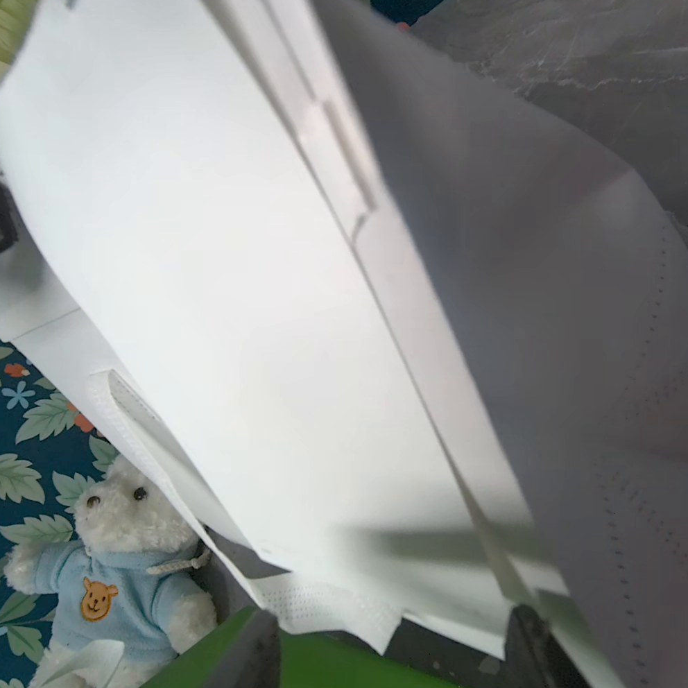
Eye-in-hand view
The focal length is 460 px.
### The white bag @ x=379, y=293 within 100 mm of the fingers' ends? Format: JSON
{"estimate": true}

